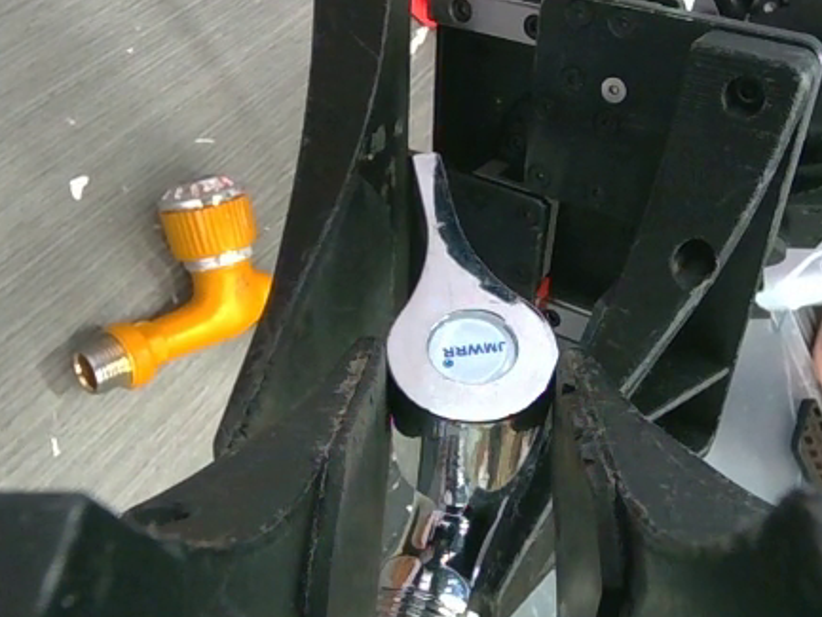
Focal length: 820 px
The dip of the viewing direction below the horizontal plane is 47°.
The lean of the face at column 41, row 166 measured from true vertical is 90°.
